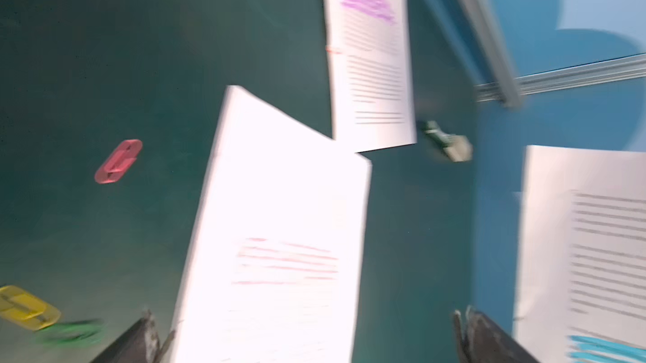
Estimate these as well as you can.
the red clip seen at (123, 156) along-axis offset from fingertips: 97 millimetres.
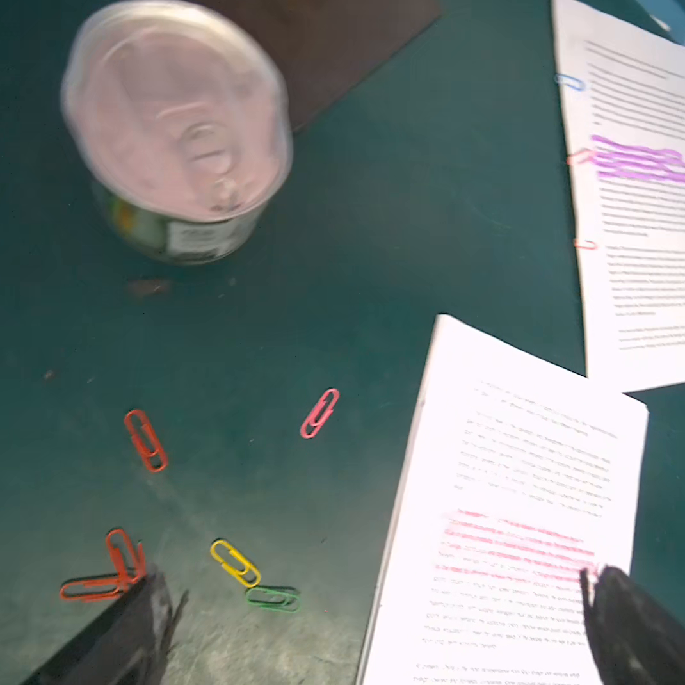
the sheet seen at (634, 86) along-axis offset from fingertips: 366 millimetres.
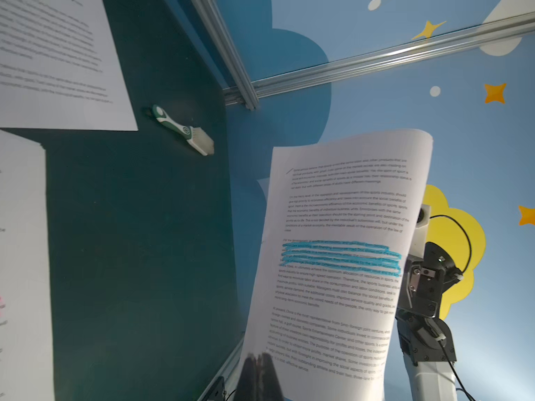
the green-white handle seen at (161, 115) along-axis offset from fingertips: 351 millimetres.
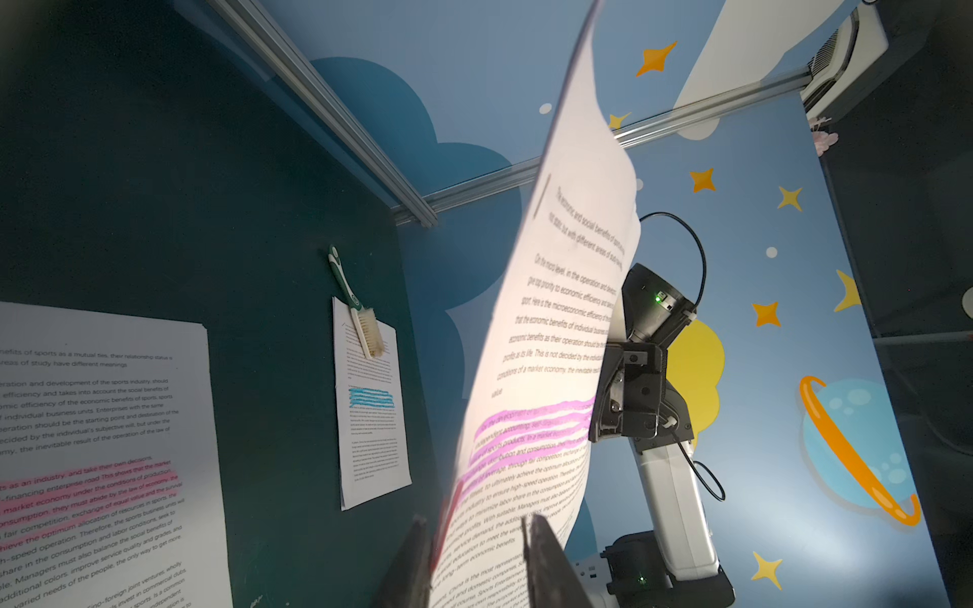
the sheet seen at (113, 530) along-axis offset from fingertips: 92 millimetres.
